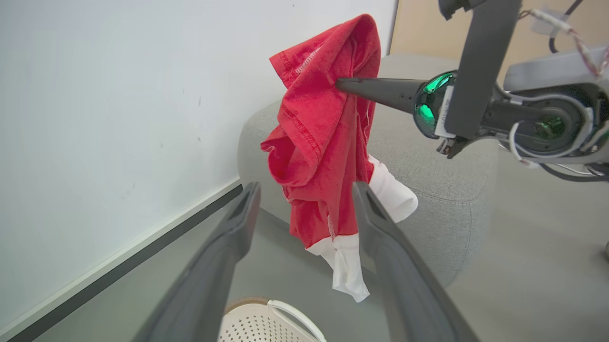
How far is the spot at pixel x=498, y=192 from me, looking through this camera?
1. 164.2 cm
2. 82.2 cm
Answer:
2.
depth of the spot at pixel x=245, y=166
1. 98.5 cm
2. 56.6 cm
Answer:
2.
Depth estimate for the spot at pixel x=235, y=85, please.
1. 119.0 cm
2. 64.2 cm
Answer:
2.
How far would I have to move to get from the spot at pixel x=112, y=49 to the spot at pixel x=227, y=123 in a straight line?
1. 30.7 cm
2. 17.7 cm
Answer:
1.
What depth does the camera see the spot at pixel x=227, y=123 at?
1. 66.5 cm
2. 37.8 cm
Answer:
1.
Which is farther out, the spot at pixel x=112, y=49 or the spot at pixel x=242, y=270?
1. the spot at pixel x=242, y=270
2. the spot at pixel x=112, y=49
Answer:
1.
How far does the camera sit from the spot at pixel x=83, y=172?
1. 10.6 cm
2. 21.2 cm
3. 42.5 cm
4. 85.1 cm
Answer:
3.
